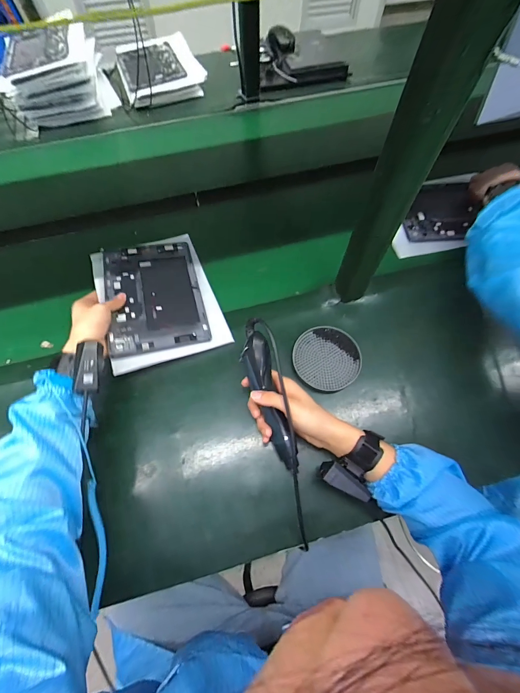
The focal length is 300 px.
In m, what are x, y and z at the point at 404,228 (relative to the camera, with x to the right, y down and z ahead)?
(0.313, -0.256, 0.643)

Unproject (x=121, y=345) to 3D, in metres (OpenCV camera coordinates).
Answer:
(-0.229, -0.002, 0.491)

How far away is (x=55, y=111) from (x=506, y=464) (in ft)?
4.54

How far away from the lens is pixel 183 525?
0.43 metres

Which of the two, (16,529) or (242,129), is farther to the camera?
(242,129)

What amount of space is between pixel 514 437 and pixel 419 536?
29.0 centimetres

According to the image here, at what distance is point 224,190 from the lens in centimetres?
70.5

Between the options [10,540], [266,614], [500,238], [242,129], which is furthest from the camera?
[242,129]

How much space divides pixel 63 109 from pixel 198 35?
0.51m

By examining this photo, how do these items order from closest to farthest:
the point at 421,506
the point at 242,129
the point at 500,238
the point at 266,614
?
1. the point at 421,506
2. the point at 500,238
3. the point at 266,614
4. the point at 242,129

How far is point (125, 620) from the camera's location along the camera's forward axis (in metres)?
0.52

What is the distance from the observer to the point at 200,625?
0.52 meters

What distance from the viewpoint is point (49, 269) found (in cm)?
74.3

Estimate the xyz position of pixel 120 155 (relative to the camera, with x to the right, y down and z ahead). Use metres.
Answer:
(-0.443, -0.606, 0.942)

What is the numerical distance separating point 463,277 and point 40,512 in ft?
2.29

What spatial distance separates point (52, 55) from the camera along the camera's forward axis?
0.76 m

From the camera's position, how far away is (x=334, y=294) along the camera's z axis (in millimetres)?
563

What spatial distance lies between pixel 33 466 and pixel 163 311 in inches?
11.72

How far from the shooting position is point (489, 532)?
346 mm

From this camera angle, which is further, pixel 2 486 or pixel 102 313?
pixel 102 313

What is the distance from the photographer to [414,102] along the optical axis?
283 millimetres

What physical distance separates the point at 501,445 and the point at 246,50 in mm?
1083
